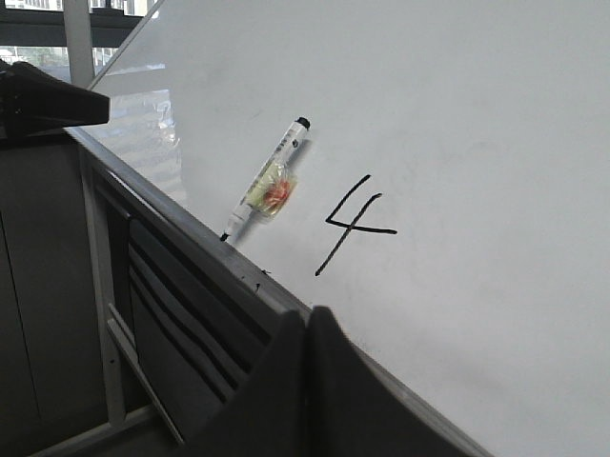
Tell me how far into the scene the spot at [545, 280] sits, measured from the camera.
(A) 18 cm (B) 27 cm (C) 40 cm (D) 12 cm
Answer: B
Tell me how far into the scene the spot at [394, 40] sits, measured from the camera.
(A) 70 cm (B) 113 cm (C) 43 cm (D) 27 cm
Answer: C
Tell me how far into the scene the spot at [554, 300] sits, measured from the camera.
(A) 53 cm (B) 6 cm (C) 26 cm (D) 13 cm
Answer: C
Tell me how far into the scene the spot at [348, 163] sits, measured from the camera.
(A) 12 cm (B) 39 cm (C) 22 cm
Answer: B
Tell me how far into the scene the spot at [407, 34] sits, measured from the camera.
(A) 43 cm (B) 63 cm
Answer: A
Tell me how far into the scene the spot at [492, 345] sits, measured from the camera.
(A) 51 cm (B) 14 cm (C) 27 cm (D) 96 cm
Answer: C
